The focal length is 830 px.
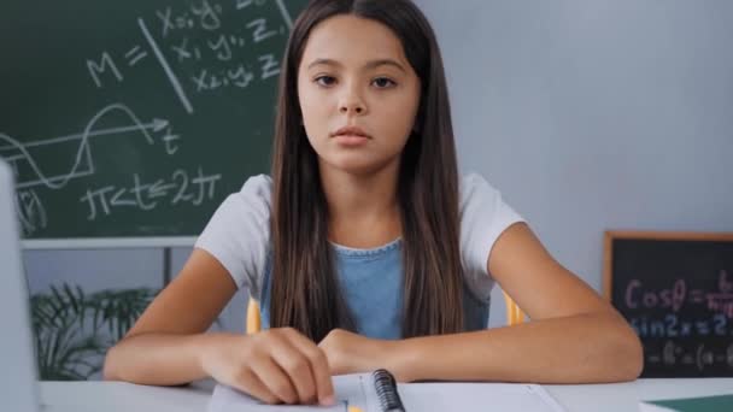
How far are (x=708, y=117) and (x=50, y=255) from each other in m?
1.79

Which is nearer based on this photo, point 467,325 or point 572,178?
point 467,325

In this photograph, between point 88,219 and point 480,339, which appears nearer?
point 480,339

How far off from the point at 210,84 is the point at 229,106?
0.08 meters

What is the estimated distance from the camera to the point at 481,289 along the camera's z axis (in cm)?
128

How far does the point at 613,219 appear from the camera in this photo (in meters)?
2.28

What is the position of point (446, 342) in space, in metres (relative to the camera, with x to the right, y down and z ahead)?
(0.08, 0.14, 0.83)

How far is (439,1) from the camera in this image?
225cm

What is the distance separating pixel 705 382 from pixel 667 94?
1.58m

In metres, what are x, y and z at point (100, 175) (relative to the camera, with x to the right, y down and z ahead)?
(-0.70, -0.08, 2.18)

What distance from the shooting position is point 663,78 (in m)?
2.26

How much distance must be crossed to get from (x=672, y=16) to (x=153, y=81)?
1.40 m

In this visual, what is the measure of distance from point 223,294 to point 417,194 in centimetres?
32

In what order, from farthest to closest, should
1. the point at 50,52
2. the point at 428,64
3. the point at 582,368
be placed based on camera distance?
1. the point at 50,52
2. the point at 428,64
3. the point at 582,368

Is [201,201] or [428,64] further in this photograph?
[201,201]

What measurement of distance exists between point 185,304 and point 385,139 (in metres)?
0.34

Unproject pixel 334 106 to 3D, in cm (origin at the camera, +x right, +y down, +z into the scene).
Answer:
(-4, -13, 108)

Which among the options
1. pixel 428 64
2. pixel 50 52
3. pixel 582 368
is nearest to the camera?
pixel 582 368

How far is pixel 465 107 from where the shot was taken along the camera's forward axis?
2.27m

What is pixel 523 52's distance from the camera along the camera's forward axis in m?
2.26

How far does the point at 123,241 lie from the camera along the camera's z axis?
2182mm

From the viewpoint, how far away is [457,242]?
1215mm

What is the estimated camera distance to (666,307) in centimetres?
224
